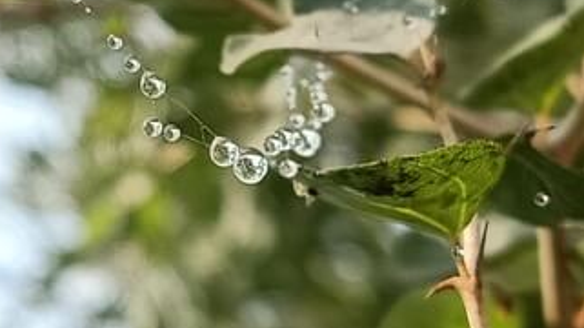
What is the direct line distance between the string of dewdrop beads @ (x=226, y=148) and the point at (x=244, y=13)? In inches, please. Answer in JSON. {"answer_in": 1.8}
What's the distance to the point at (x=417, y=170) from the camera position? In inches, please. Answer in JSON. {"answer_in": 6.1}
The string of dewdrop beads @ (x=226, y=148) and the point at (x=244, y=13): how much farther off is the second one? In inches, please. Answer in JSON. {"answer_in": 1.7}
